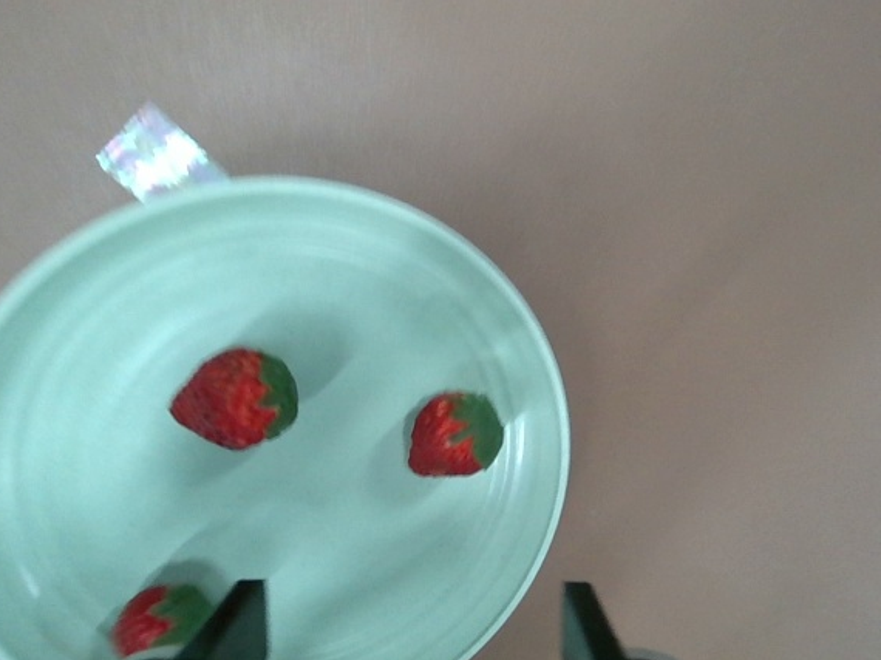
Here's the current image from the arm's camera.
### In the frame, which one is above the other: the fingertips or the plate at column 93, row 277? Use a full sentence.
In the frame, the plate at column 93, row 277 is above the fingertips.

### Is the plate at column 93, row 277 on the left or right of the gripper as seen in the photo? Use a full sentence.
The plate at column 93, row 277 is positioned to the gripper's left.

